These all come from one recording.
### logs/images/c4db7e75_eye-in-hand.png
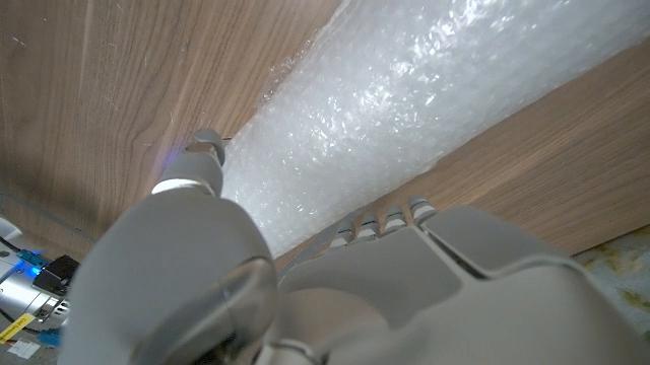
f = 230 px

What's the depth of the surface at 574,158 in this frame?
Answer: Approximately 25 cm.
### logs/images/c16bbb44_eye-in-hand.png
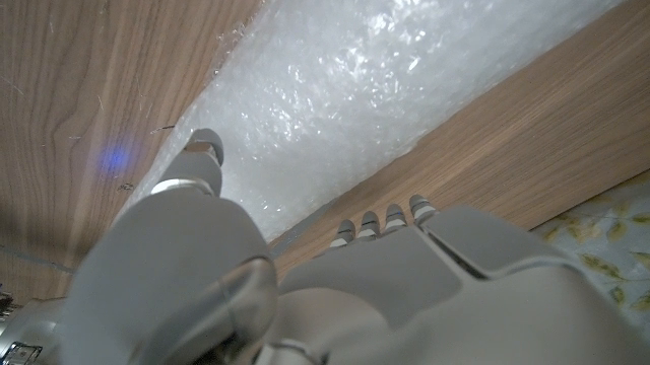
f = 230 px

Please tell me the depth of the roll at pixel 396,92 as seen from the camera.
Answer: Approximately 11 cm.
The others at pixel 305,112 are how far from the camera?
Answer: Approximately 12 cm.
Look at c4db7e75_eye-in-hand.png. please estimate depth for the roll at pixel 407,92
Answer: Approximately 13 cm.
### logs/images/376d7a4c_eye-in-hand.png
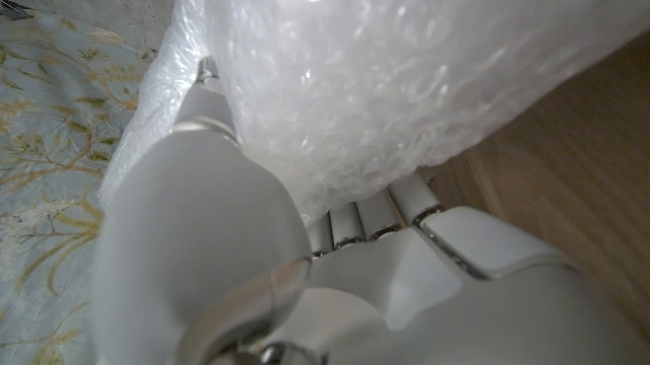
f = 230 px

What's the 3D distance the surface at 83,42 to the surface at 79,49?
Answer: Approximately 4 cm.
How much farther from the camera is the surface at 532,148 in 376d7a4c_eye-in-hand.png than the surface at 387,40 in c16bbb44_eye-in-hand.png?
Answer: 5 cm.
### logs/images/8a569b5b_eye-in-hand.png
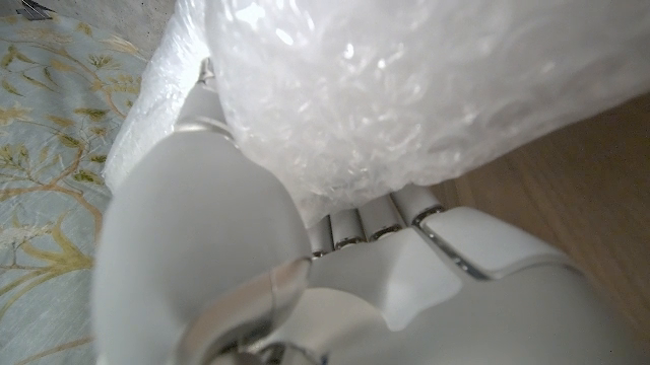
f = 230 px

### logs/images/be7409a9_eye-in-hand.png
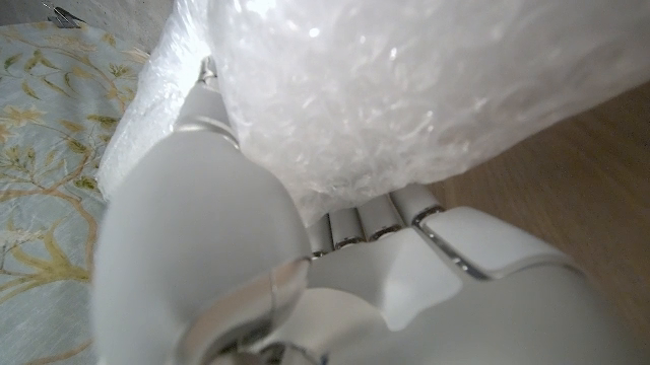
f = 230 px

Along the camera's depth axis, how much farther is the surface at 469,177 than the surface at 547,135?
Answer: Approximately 5 cm.
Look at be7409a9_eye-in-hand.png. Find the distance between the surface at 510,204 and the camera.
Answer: Approximately 18 cm.
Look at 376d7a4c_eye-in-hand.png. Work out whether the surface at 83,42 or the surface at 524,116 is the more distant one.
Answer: The surface at 83,42.
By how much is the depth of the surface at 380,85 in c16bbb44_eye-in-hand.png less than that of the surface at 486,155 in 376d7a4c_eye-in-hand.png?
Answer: 7 cm.
